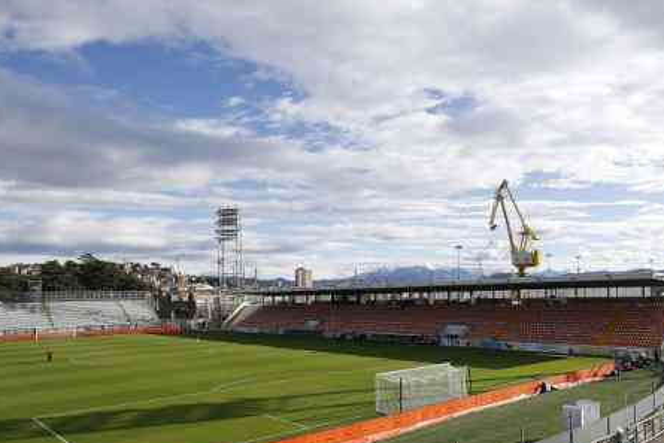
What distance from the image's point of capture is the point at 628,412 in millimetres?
19110

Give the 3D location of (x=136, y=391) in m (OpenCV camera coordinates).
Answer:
(-11.72, 10.32, 36.33)

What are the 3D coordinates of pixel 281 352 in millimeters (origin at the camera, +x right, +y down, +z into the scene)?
(-4569, 12078, 54588)

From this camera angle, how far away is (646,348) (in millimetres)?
44755

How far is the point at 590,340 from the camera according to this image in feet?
162

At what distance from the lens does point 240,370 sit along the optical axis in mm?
43607

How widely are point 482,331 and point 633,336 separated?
14741 mm

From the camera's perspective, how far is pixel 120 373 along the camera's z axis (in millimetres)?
43732

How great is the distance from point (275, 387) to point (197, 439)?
1185 centimetres

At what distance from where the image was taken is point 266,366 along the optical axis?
150 ft

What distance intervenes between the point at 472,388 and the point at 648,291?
1157 inches

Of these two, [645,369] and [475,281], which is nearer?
[645,369]

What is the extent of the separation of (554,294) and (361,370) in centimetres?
3175

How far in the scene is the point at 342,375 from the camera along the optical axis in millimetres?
40064

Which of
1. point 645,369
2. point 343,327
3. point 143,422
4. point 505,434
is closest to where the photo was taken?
point 505,434

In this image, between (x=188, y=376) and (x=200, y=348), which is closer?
(x=188, y=376)

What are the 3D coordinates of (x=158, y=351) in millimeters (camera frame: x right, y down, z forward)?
(-16749, 12759, 58842)

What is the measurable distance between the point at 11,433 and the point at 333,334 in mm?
46710

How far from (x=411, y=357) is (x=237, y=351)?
693 inches

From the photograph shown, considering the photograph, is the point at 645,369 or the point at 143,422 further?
the point at 645,369

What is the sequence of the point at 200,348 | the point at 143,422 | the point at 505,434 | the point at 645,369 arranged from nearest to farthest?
the point at 505,434 < the point at 143,422 < the point at 645,369 < the point at 200,348

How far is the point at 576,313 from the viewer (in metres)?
55.8

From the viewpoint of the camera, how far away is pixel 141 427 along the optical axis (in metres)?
27.2
